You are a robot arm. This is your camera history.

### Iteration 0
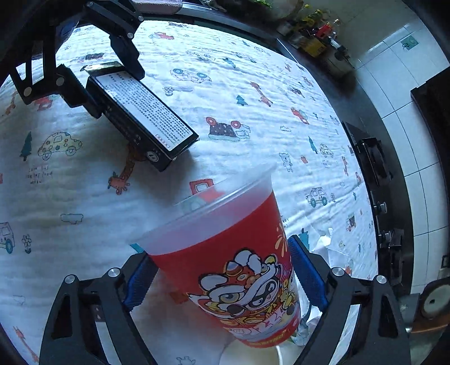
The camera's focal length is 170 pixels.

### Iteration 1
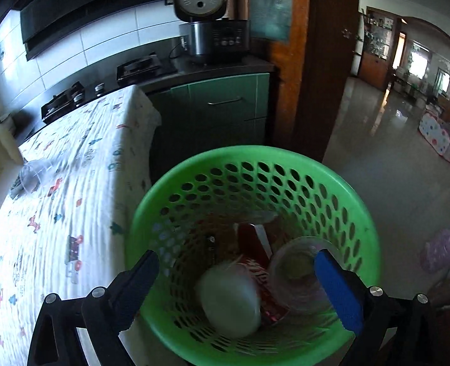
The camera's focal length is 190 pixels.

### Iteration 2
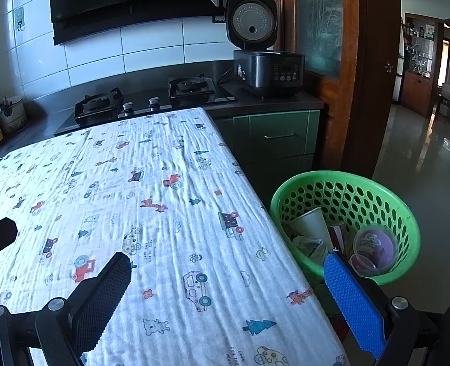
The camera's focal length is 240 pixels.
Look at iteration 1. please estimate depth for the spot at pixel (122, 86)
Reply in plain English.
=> Depth: 58.6 cm.
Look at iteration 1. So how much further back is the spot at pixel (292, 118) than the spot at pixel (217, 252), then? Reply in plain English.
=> Approximately 43.5 cm.
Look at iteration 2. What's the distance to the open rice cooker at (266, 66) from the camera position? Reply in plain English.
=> Depth: 82.6 cm.
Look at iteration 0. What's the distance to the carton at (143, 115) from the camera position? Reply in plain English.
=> Maybe 10.6 cm.
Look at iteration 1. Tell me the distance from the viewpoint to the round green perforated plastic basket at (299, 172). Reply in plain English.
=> That's 25.6 cm.
